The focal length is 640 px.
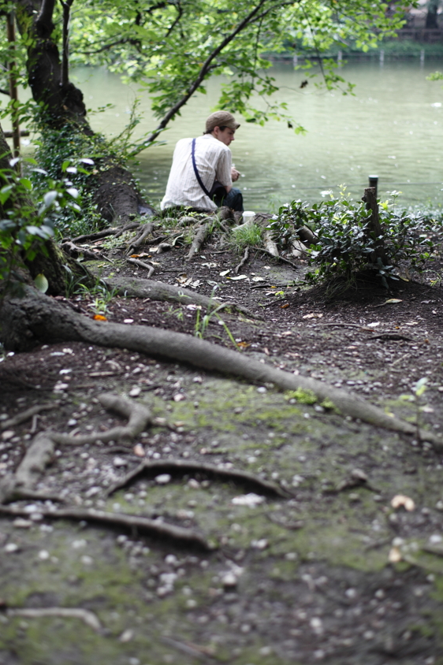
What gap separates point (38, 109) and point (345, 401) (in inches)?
310

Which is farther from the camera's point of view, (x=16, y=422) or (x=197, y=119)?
(x=197, y=119)

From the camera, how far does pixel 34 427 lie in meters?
2.90

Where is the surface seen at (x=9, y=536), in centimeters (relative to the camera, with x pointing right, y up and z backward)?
(-77, -74, -232)

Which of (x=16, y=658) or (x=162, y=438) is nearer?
(x=16, y=658)

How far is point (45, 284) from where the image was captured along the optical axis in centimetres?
392

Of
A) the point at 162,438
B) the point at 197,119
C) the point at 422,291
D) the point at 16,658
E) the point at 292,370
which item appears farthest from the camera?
the point at 197,119

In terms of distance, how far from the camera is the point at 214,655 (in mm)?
1964

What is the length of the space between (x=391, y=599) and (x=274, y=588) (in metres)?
0.38

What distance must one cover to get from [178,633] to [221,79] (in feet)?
107

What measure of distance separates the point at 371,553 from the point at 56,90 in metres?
9.47

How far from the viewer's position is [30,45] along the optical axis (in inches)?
354

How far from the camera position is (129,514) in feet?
7.96

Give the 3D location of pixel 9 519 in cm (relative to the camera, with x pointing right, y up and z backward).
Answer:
(-79, -70, -240)

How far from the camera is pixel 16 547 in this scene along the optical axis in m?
2.28

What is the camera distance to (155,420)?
117 inches

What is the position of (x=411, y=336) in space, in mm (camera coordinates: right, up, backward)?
(1261, -28, -4319)

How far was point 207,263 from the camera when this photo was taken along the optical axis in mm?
6117

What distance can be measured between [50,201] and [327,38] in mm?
9131

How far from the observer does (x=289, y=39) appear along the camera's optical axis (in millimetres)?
10923

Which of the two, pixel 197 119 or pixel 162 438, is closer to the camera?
pixel 162 438

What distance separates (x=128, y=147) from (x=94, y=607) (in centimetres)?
851

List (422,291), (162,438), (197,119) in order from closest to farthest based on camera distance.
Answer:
(162,438) < (422,291) < (197,119)
